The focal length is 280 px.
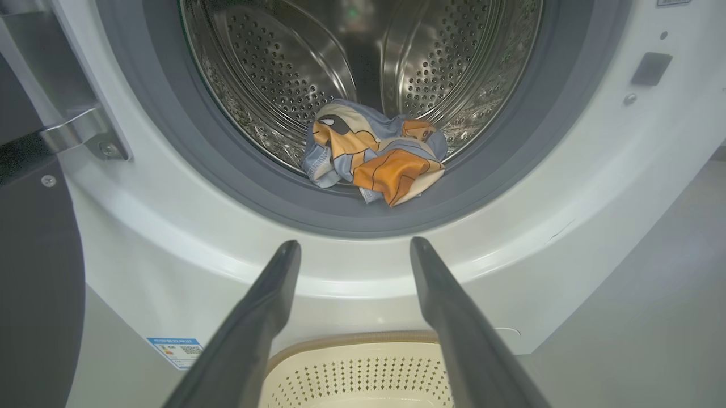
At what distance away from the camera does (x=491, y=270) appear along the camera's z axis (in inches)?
10.94

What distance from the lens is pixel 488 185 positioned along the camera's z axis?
0.257 meters

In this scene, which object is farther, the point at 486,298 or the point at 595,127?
the point at 486,298

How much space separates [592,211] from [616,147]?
5.6 centimetres

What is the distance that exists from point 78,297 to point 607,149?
38.4cm

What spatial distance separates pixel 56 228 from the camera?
0.466ft

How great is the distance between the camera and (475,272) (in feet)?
0.931

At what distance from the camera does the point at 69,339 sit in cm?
15.9

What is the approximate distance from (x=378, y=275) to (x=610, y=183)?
219 mm

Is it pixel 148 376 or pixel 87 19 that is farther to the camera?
pixel 148 376

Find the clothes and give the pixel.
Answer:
(374, 155)

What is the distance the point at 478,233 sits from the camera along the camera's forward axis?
0.862 feet

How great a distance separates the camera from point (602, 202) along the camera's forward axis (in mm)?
226

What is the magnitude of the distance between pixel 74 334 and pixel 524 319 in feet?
1.344

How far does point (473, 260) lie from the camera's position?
0.927 feet

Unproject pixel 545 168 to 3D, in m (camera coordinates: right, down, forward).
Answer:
(0.151, -0.024, 0.227)

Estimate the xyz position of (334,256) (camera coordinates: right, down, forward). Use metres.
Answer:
(-0.030, 0.060, 0.281)

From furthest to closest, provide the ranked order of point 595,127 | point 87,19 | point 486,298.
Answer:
1. point 486,298
2. point 595,127
3. point 87,19
